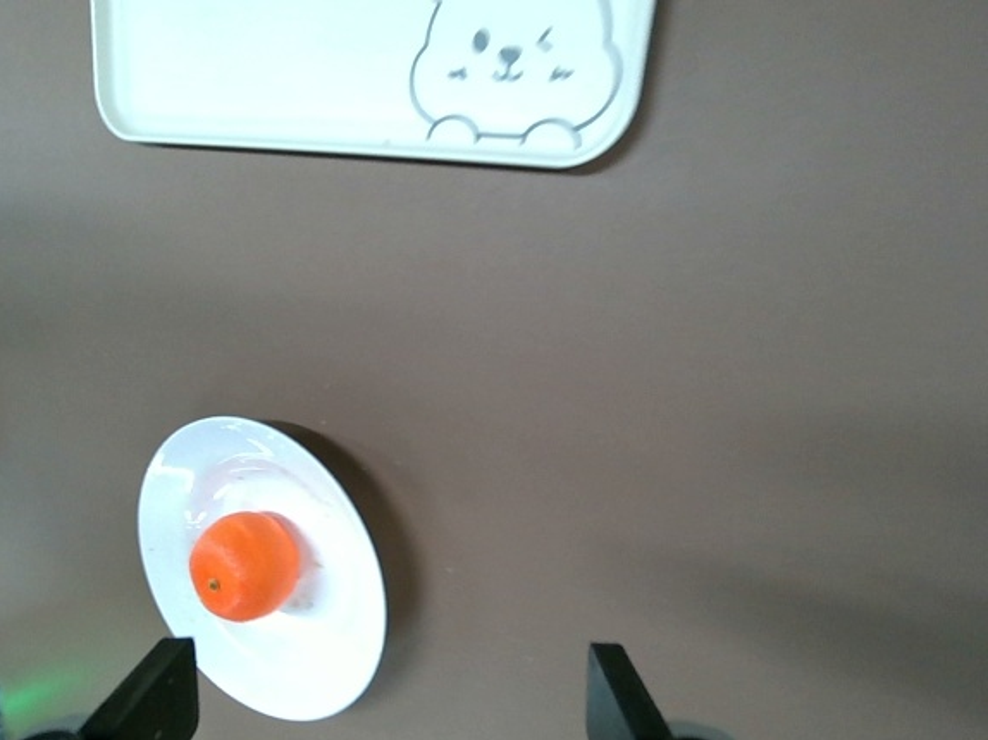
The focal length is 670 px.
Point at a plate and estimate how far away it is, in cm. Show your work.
Location: (296, 663)
Edges: (190, 424), (334, 713)
Apparent span = sqrt((334 - 190)^2 + (713 - 424)^2) = 323 px
Physical span ≈ 22.0 cm
Distance from the camera = focal length * physical span / apparent span = 670 * 22.0 / 323 = 45.6 cm
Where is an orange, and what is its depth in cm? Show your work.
Location: (243, 563)
Edges: (195, 585), (294, 545)
Apparent span = sqrt((294 - 195)^2 + (585 - 545)^2) = 107 px
Physical span ≈ 6.8 cm
Distance from the camera = focal length * physical span / apparent span = 670 * 6.8 / 107 = 42.6 cm
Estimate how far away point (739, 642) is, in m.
0.352
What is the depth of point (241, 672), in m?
0.497
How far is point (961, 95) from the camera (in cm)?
26.5
